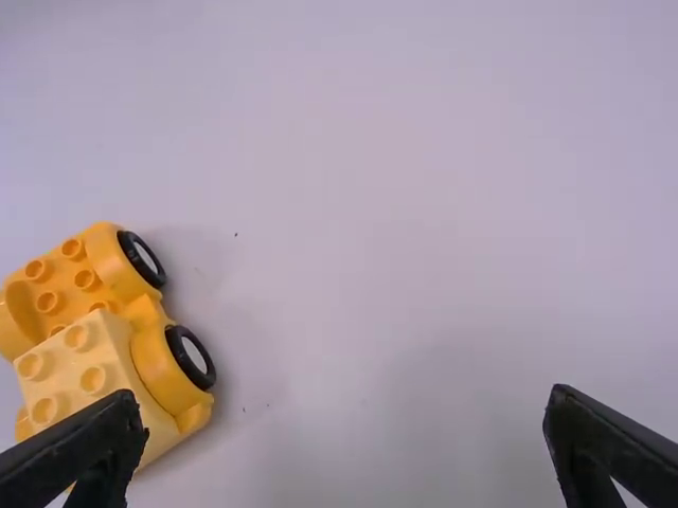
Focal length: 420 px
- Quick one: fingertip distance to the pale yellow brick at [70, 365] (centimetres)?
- 9.4 cm
